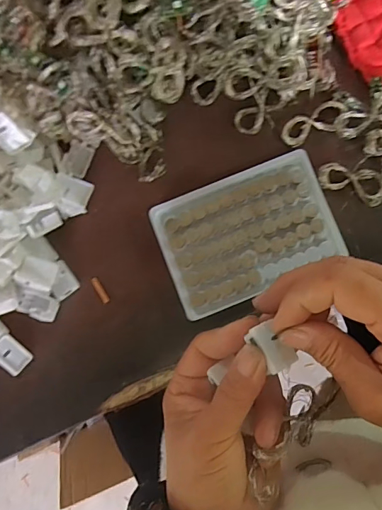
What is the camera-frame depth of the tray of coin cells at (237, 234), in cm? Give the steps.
Edge pixels: (167, 267), (328, 204)
True size across the line of sight ≈ 13.3 cm
Apparent size = √((328 − 167)² + (267 − 204)²) = 173 px
Focal length ≈ 420 px
Depth = focal length × true size ÷ apparent size = 420 × 13.3 ÷ 173 = 32.3 cm
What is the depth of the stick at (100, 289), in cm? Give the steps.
Edge pixels: (92, 277), (108, 303)
True size across the line of sight ≈ 2.4 cm
Apparent size = √((108 − 92)² + (303 − 277)²) = 31 px
Depth = focal length × true size ÷ apparent size = 420 × 2.4 ÷ 31 = 32.5 cm
